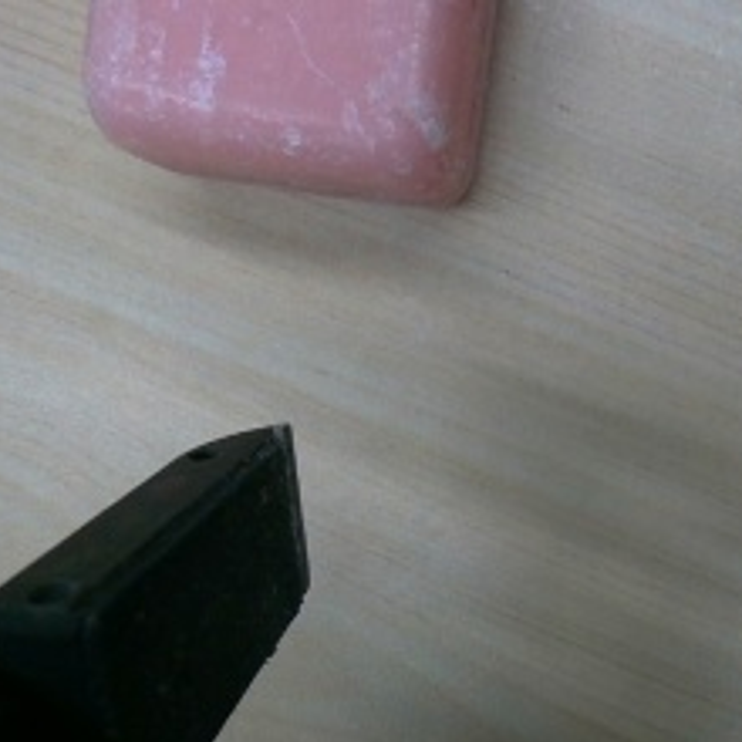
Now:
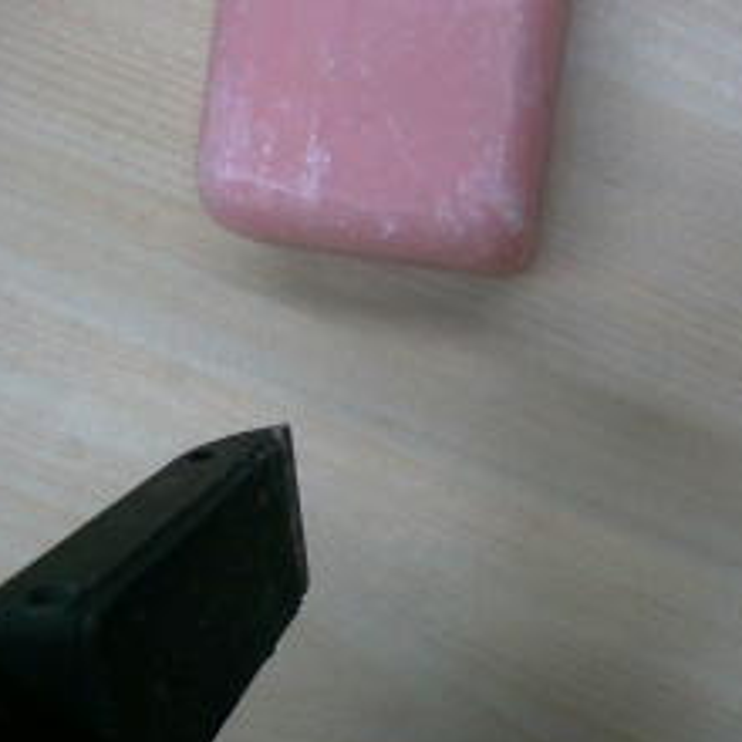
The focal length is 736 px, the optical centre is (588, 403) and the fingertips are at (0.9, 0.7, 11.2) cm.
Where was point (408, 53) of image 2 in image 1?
out of view
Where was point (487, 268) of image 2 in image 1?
[409, 190]
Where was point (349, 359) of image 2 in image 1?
[279, 303]
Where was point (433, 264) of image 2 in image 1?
[355, 190]
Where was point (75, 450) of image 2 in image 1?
out of view
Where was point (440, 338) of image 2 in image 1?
[377, 280]
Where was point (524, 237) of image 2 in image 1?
[449, 155]
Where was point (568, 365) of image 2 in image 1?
[515, 309]
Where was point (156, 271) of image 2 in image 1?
[75, 210]
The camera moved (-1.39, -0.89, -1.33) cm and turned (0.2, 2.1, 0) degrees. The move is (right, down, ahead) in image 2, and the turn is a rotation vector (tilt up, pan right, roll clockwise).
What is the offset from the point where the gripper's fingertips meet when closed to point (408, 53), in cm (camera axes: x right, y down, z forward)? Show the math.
Match in image 1: out of view, so can't triangulate
Depth ≈ 11.0 cm
Right of the camera = (x - centre x) · depth / focal length = (408 - 588) · 11.0 / 736 = -2.7 cm
Down from the camera = (y - centre y) · depth / focal length = (53 - 403) · 11.0 / 736 = -5.2 cm
Offset = (right, down, depth) - fingertips = (-2.7, -5.2, 11.0) - (0.9, 0.7, 11.2) = (-3.6, -5.9, -0.2) cm
Is that point where the fingertips would close? no
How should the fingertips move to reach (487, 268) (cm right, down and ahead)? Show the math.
Match in image 1: (409, 190)
Lens distortion: small
With the camera's turn undone = (409, 190) rotated by (-0.2, -2.1, 0) degrees = (380, 191)
Parallax in x = 380 - 487 = -107 px
Pixels from centre = 380 - 588 = -208 px
Depth = (focal length · move right - pixels from centre · move ahead) / parallax = (736 · (-1.39) - (-208) · (-1.33)) / (-107) = (-1023.04 - 276.64) / (-107) = -1299.68 / (-107) = 12.1 cm
Right of the camera = (x - centre x) · depth / focal length = (487 - 588) · 12.1 / 736 = -1.7 cm
Down from the camera = (y - centre y) · depth / focal length = (268 - 403) · 12.1 / 736 = -2.2 cm
Offset = (right, down, depth) - fingertips = (-1.7, -2.2, 12.1) - (0.9, 0.7, 11.2) = (-2.6, -2.9, 0.9) cm
Is that point where the fingertips would close? no
